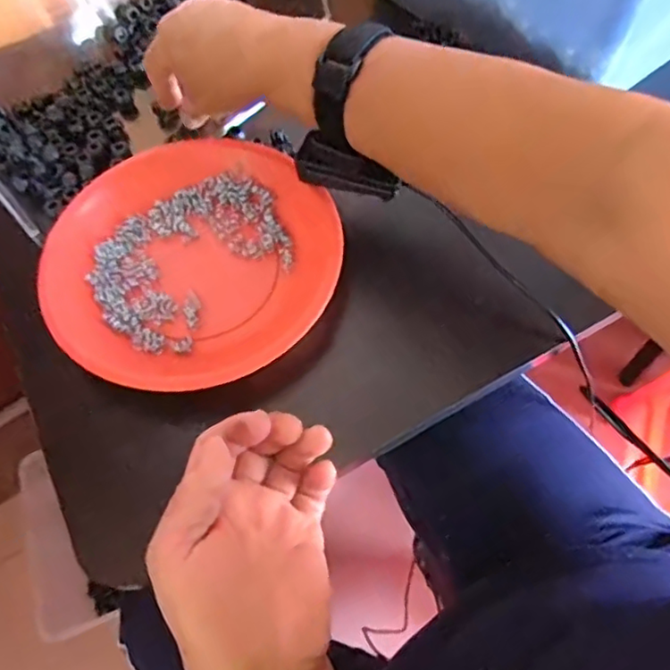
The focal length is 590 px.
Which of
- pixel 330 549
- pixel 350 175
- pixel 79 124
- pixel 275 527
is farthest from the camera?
pixel 330 549

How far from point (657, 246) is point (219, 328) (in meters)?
0.26

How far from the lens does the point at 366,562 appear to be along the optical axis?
1.08 metres

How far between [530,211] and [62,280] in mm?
297

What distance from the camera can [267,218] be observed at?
0.42 metres

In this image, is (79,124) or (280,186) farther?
(79,124)

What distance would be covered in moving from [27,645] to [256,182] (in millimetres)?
1216

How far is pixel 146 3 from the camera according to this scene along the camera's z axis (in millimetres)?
509

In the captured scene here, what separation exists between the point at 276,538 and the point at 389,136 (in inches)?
8.71

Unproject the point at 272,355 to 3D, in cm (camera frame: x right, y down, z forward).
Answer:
(-3.8, 1.2, 35.8)

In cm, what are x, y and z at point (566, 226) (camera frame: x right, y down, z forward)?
(11.0, -5.2, 28.0)

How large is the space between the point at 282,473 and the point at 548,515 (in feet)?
0.90

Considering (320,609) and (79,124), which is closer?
(320,609)

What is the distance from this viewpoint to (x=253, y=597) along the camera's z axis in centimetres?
25.4

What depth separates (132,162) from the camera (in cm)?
43.5

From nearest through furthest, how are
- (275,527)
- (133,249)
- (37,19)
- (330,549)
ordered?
(275,527) → (133,249) → (37,19) → (330,549)

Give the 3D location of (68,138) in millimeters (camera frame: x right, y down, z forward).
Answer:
(-210, -155, 463)

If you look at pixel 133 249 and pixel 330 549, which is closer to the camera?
pixel 133 249

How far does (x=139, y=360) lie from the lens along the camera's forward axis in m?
0.37

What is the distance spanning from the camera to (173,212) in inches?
16.92

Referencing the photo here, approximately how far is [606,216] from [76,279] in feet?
1.07

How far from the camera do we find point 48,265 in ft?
1.29

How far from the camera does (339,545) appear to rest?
111.4 cm
